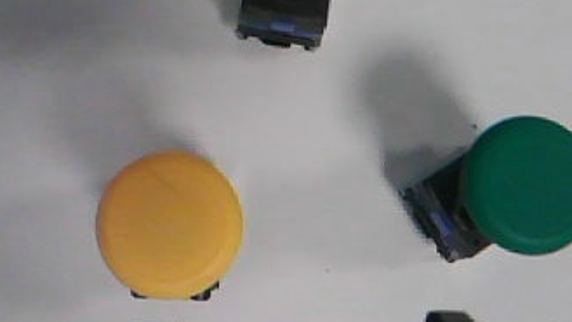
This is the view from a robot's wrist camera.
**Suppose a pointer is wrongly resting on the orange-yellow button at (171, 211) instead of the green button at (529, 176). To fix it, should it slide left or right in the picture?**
Right.

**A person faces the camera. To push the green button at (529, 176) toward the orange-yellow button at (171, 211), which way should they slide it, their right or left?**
Right.

